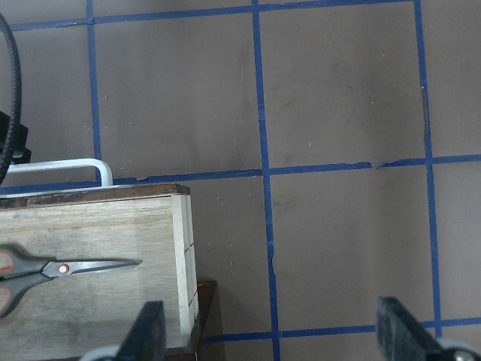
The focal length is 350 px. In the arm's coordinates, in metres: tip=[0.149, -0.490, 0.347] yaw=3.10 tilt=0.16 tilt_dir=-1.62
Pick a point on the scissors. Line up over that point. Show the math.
Scissors: at (24, 271)
Going straight down, the gripper lands at: (253, 235)
Offset right in the image ≈ -0.218 m
Offset up in the image ≈ -0.011 m
Image right, in the arm's axes = (cos(yaw), sin(yaw)) = (cos(3.10), sin(3.10)) = (-0.999, 0.042)
Image up, in the arm's axes = (-sin(yaw), cos(yaw)) = (-0.042, -0.999)
Move = offset right × image right + offset up × image up = -0.218 × (-0.999, 0.042) + (-0.011) × (-0.042, -0.999) = (0.218, 0.002) m
Target = tip + move = (0.149, -0.490) + (0.218, 0.002) = (0.367, -0.488) m
Distance to move = √(0.218² + 0.002²) = 0.218 m
Lined up before the move (within 0.02 m)? 0.218 ≥ 0.02, so no
